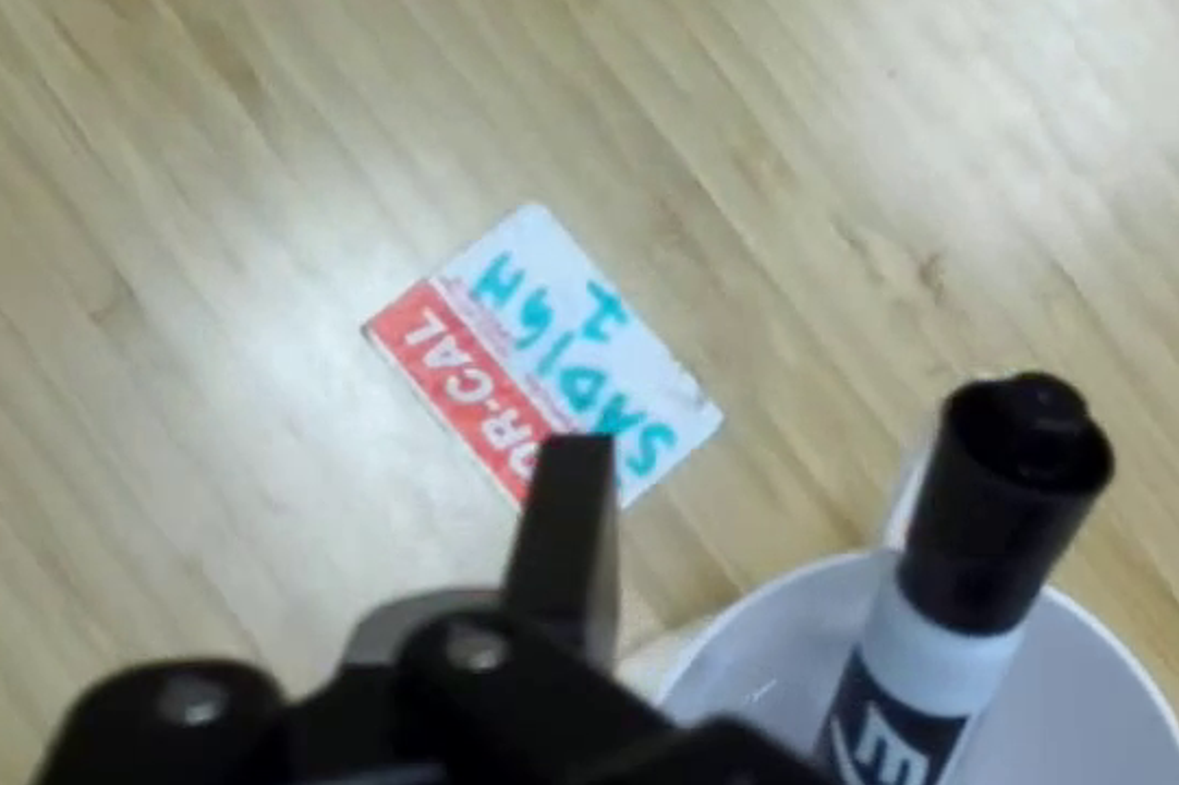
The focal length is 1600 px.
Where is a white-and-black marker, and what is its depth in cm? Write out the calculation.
Location: (1016, 469)
Edge pixels: (895, 558), (1022, 626)
Span in the image = √((1022 − 895)² + (626 − 558)²) = 144 px
Actual span ≈ 1.5 cm
Depth = focal length × actual span ÷ span in the image = 1600 × 1.5 ÷ 144 = 16.7 cm
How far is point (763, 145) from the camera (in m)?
0.282
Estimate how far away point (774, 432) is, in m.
0.270
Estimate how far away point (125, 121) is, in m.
0.256
